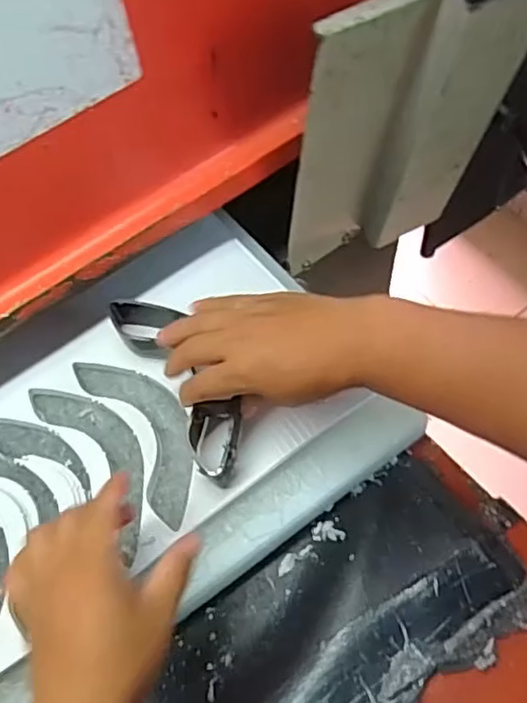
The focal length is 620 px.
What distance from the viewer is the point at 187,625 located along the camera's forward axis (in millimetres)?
460

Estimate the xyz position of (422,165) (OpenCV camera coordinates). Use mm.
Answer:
(144, -168, 574)

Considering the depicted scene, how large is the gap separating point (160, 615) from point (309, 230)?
15.81 inches

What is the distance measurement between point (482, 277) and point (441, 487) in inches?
63.94

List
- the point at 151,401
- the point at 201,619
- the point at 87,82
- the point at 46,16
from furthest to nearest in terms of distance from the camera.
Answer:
the point at 151,401
the point at 201,619
the point at 87,82
the point at 46,16

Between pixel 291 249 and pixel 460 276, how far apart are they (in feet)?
5.00

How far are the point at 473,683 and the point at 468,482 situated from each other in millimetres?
149

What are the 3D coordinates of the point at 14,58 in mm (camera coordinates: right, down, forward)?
(-148, -173, 369)

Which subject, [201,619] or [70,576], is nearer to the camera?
[70,576]

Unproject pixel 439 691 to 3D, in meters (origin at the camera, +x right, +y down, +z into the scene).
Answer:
(0.117, 0.228, 0.409)

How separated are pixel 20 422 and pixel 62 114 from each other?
0.25 metres

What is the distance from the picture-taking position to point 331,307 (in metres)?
0.41

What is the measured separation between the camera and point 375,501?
1.609 feet

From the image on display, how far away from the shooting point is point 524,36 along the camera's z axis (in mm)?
476

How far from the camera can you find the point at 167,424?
1.666ft

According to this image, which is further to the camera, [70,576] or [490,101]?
[490,101]

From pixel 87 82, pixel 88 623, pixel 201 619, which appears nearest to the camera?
pixel 88 623

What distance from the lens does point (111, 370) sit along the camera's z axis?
53.6cm

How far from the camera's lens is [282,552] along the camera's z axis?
0.48m

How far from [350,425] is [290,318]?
4.62 inches

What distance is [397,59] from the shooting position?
1.517 feet

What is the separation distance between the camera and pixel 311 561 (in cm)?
47.4

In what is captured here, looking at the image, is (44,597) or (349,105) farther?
(349,105)
